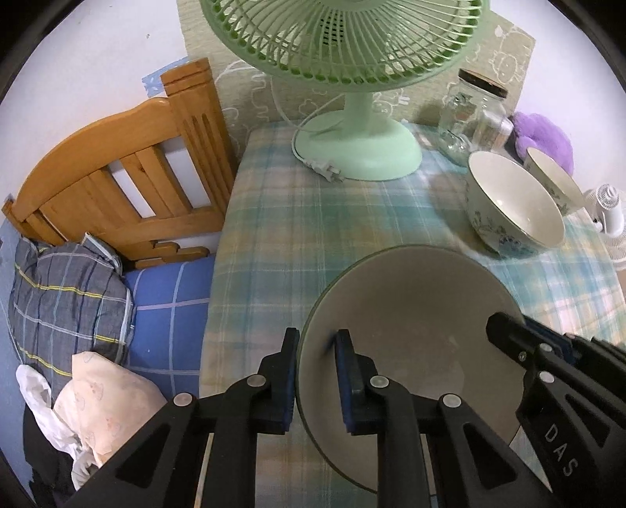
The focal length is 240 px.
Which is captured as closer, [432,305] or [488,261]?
[432,305]

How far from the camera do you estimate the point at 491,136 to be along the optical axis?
0.22m

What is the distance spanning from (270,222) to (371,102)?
19.1cm

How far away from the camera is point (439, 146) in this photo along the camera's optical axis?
28.2cm

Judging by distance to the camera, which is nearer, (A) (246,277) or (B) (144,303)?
(A) (246,277)

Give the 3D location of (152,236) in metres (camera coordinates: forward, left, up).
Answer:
(0.527, 0.434, 0.096)

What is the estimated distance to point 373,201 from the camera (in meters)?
0.23

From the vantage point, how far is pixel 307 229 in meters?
0.22

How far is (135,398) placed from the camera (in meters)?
0.29

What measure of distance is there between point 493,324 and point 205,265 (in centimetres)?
57.4

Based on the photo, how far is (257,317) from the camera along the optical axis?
176mm

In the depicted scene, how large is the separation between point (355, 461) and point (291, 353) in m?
0.06

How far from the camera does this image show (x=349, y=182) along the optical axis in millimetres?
249

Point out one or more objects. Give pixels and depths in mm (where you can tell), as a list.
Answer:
- round grey-green plate [415, 313]: 131 mm
- wooden headboard [129, 164]: 329 mm
- small bowl [556, 180]
- checked tablecloth [282, 235]: 214 mm
- large bowl [513, 203]: 193 mm

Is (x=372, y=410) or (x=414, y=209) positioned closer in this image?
(x=372, y=410)

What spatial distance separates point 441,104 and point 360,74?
288 millimetres

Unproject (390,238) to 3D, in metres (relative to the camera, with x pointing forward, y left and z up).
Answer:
(0.210, -0.068, 0.030)

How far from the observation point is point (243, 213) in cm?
22.9
